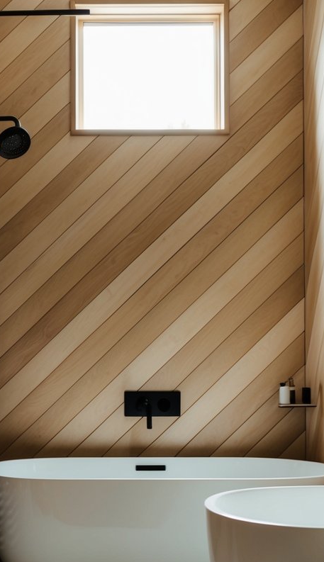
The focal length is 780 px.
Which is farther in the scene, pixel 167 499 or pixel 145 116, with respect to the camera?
pixel 145 116

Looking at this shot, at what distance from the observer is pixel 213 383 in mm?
3698

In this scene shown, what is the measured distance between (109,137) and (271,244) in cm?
93

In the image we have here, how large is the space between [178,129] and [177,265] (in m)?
0.66

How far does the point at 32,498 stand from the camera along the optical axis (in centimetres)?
291

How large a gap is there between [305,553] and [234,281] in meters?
1.86

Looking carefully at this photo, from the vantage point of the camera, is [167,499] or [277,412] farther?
[277,412]

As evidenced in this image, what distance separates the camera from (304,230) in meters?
3.81

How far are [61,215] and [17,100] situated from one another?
0.60 meters

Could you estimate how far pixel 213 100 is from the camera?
3899 millimetres

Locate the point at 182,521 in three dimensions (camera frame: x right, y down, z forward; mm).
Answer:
(78, 907, 2908)

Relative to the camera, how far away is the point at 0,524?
3027mm

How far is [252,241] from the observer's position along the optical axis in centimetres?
378

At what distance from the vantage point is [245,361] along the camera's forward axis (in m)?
3.73

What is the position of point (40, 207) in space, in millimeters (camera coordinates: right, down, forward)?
(-580, -352, 3734)

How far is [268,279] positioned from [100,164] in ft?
3.21

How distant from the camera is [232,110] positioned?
3823 millimetres

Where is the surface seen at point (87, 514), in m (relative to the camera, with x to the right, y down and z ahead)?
(-0.28, 0.87, 2.88)

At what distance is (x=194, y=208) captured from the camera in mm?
3771

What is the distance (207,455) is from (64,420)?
698mm
